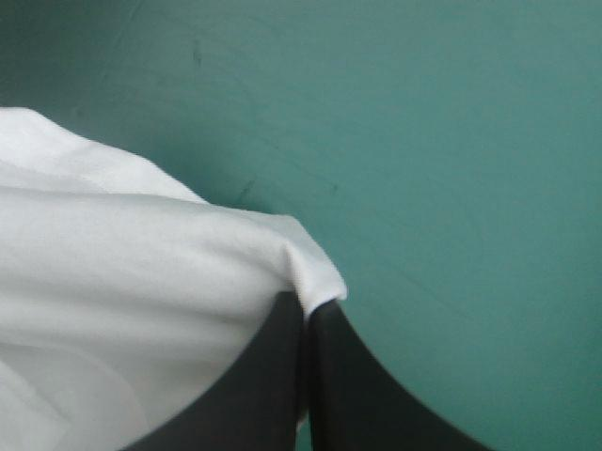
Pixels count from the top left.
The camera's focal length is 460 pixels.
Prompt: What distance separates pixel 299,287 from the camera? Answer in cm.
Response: 12.1 cm.

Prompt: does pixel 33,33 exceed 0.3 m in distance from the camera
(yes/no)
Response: No.

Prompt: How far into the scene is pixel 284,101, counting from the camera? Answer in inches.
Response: 7.2 in.

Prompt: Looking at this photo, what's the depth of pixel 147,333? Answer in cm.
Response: 14.9 cm.

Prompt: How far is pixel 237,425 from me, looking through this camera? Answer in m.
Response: 0.064 m.

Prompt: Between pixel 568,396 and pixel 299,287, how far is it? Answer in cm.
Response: 18.9 cm.

